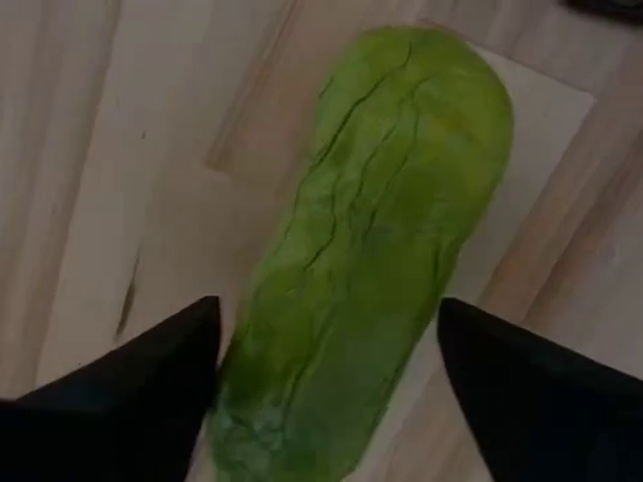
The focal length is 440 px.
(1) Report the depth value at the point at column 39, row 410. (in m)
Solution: 0.040m
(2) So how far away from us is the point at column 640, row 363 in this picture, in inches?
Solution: 4.8in
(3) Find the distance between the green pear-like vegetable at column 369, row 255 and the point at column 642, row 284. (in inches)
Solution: 3.0in
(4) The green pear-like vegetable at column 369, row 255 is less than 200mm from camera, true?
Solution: yes
